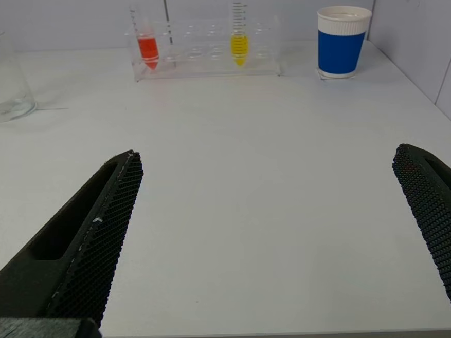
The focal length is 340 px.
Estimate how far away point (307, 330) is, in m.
0.213
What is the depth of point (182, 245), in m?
0.273
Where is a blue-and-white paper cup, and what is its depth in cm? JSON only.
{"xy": [343, 20], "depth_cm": 45.7}
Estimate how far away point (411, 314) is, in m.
0.219
